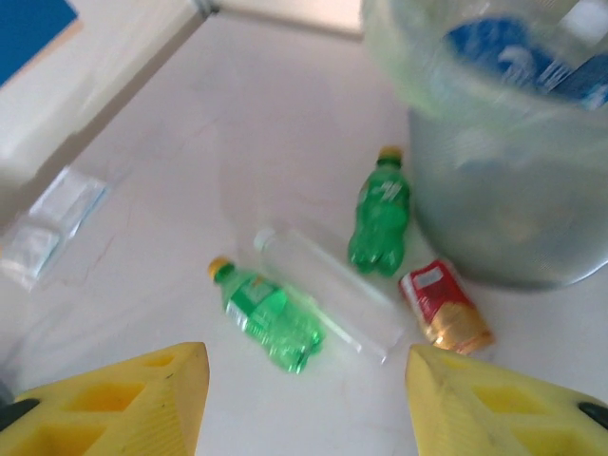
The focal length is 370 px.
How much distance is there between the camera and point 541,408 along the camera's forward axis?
0.211 feet

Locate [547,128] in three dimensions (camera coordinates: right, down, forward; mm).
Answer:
(110, -45, 166)

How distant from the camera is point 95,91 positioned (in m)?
0.692

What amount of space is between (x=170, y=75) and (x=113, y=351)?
1.643 feet

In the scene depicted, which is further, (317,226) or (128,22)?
(128,22)

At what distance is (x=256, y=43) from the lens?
68.4cm

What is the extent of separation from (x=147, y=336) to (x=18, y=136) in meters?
0.433

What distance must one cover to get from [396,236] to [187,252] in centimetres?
28.0

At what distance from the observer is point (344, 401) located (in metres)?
0.381

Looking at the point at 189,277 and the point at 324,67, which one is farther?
the point at 324,67

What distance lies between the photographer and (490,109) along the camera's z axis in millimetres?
177

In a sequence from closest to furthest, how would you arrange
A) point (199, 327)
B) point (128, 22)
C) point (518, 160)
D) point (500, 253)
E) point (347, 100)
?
point (518, 160)
point (500, 253)
point (199, 327)
point (347, 100)
point (128, 22)

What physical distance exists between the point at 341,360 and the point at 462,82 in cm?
30.9

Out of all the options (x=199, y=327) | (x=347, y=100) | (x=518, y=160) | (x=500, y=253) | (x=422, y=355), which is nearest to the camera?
(x=422, y=355)

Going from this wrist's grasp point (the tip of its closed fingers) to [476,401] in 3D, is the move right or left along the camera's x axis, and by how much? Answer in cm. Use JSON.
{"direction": "right", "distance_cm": 2.9}

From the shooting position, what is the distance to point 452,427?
67 mm

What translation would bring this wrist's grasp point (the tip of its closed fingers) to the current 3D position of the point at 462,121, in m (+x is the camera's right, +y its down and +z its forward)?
(0.084, -0.091, 0.105)

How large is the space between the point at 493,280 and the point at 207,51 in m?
0.633

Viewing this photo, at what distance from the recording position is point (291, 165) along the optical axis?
535mm

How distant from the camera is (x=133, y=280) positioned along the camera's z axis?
1.662ft

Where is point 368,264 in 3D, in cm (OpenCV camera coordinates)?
(7.1, 3.9, 40.3)

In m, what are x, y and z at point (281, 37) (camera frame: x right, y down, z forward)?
(-0.037, -0.346, 0.675)

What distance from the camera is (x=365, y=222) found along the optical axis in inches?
16.36

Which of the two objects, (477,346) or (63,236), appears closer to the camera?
(477,346)

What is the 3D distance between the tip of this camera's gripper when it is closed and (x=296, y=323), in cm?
29.3

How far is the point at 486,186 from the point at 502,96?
0.095 m

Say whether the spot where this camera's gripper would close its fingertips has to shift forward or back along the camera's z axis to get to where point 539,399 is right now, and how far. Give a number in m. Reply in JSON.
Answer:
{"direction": "back", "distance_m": 0.028}
